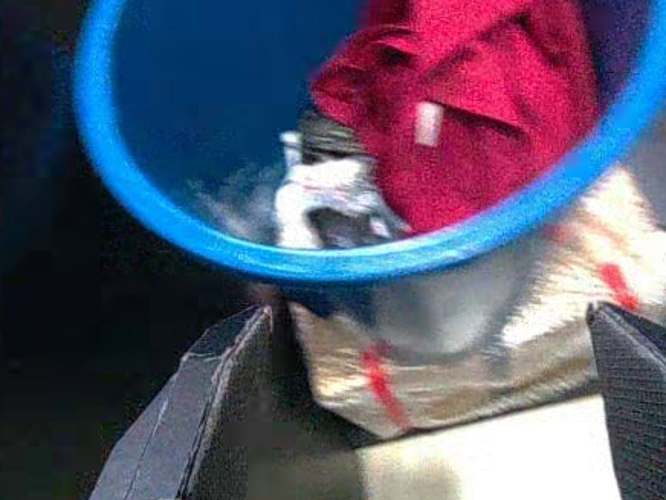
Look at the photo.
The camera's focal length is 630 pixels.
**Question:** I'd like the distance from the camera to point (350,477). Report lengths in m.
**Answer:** 0.710

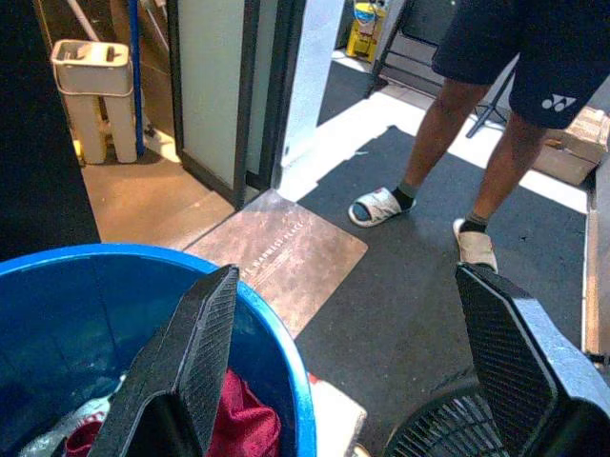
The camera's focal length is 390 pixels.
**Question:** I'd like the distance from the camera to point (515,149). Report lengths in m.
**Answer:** 1.025

